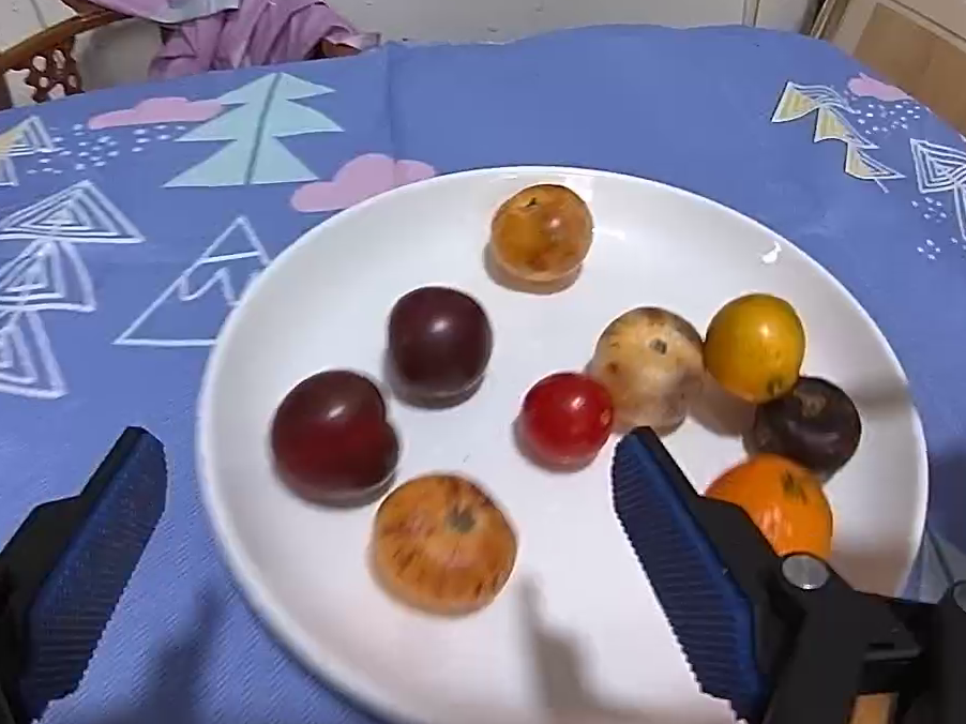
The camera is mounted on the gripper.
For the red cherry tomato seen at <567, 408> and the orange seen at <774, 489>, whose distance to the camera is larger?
red cherry tomato

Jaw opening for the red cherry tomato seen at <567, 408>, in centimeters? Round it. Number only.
3

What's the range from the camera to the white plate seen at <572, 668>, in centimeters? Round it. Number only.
16

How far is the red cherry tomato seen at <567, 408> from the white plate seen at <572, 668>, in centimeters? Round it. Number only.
8

